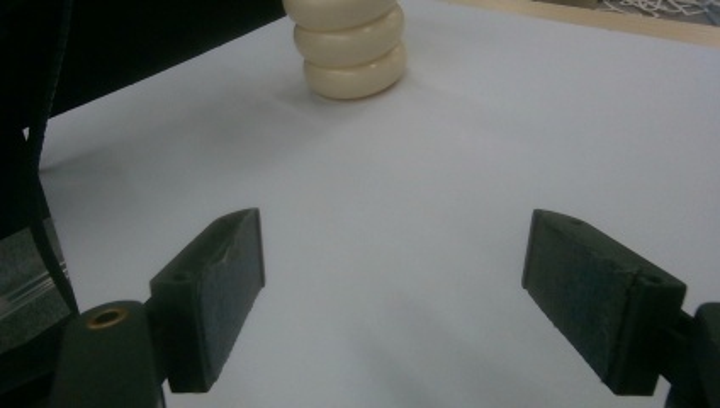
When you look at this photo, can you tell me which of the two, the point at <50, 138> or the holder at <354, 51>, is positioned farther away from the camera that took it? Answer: point at <50, 138>
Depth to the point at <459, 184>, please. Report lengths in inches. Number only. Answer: 9.9
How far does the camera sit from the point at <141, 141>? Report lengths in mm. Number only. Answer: 355
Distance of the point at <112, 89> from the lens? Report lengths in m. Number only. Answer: 0.504
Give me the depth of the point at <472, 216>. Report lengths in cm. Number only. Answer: 23.1
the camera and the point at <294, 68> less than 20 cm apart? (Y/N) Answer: N
